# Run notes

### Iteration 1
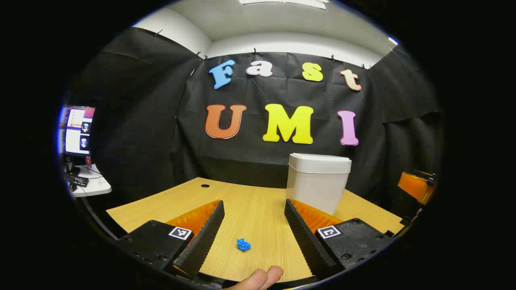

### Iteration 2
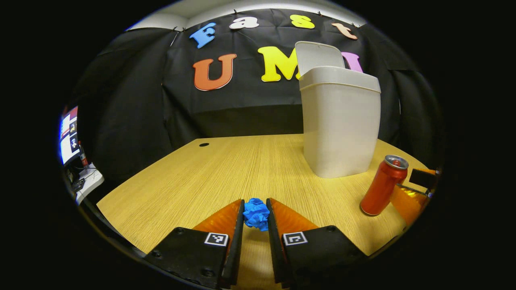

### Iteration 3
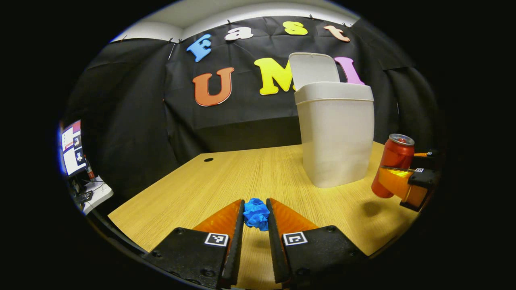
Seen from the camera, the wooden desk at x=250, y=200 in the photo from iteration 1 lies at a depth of fifty-six centimetres.
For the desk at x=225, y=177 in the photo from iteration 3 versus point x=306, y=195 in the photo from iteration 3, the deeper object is the desk at x=225, y=177 in the photo from iteration 3.
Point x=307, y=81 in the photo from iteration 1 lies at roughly eighty-four centimetres from the camera.
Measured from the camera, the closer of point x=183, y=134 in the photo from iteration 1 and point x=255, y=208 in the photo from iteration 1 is point x=255, y=208 in the photo from iteration 1.
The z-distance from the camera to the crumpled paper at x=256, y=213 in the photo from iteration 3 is eleven centimetres.
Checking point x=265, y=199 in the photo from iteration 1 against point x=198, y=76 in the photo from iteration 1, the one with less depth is point x=265, y=199 in the photo from iteration 1.
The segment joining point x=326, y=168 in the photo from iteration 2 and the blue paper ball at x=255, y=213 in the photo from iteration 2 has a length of twenty-two centimetres.
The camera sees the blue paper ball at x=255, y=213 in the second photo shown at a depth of eleven centimetres.
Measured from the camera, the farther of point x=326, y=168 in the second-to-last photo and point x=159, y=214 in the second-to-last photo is point x=326, y=168 in the second-to-last photo.
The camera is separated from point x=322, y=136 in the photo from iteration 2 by twenty-four centimetres.
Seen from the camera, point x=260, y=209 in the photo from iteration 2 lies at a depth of eleven centimetres.
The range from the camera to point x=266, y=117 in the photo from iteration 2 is sixty-six centimetres.
